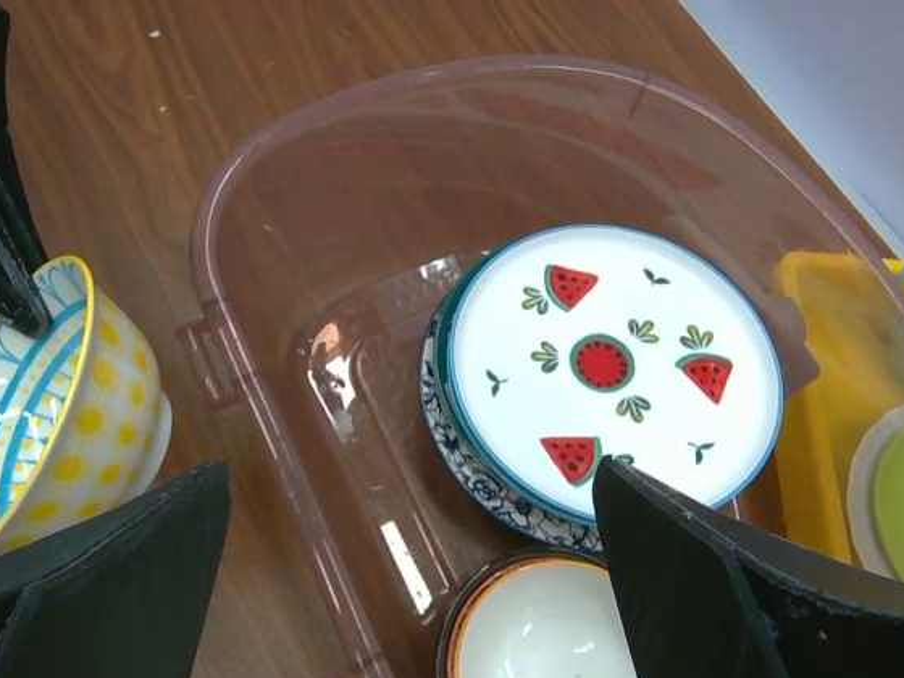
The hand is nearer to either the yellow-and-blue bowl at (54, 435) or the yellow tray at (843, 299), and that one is the yellow-and-blue bowl.
